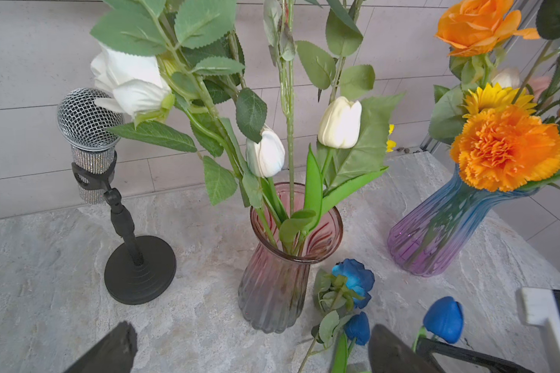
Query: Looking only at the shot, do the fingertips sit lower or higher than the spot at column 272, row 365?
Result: The fingertips are higher in the shot.
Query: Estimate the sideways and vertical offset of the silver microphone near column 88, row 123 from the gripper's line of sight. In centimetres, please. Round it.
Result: About 14 cm to the left and 3 cm up.
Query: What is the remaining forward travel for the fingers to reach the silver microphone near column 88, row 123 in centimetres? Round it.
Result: About 15 cm, forward only.
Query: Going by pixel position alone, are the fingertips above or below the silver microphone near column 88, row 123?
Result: The fingertips appear below the silver microphone near column 88, row 123 in the photo.
